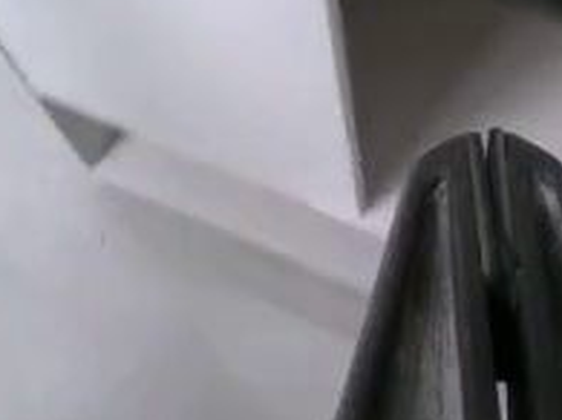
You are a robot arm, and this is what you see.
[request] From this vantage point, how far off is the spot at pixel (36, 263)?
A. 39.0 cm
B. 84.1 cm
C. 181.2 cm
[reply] B
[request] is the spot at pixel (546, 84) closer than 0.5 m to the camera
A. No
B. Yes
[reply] A
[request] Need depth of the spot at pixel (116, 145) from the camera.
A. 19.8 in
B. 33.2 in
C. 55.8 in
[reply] B
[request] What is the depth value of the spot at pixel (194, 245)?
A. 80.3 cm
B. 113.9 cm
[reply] A
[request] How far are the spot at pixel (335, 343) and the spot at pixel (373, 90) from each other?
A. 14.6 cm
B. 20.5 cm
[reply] B
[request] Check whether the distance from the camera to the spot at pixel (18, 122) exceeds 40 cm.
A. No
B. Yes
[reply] B
